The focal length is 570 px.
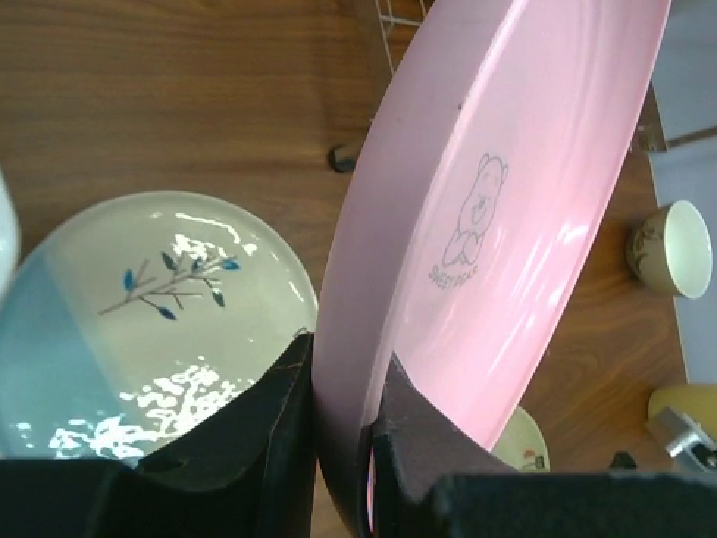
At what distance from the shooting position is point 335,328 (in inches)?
3.87

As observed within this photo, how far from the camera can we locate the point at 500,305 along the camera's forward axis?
22.6cm

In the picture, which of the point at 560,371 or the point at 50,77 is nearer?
the point at 50,77

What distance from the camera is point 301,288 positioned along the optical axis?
41.0 cm

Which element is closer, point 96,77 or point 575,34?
point 575,34

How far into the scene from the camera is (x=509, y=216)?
0.208 meters

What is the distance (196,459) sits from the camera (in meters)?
0.074

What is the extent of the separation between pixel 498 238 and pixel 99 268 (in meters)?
0.239

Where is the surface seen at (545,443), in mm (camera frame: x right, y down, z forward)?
(193, 179, 587)

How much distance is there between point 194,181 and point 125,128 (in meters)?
0.056

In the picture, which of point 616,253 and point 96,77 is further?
point 616,253

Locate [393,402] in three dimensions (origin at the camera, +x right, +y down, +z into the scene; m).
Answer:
(0.006, 0.023, 0.099)

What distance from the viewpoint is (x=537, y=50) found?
6.68 inches

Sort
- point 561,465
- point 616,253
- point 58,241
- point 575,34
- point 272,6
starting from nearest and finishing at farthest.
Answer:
1. point 575,34
2. point 58,241
3. point 272,6
4. point 561,465
5. point 616,253

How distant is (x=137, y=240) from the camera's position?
0.350 m

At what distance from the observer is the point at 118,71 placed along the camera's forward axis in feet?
1.249

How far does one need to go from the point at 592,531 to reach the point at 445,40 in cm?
7.4

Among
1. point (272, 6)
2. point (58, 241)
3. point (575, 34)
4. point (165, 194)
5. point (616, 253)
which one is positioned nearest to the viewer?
point (575, 34)

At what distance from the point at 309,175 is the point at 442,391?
29.0cm

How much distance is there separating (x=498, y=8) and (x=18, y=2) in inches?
14.82

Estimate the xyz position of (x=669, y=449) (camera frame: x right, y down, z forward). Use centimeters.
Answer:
(20.6, 12.0, 37.4)

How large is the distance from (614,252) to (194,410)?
1.764 ft

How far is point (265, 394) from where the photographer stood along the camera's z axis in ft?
0.336
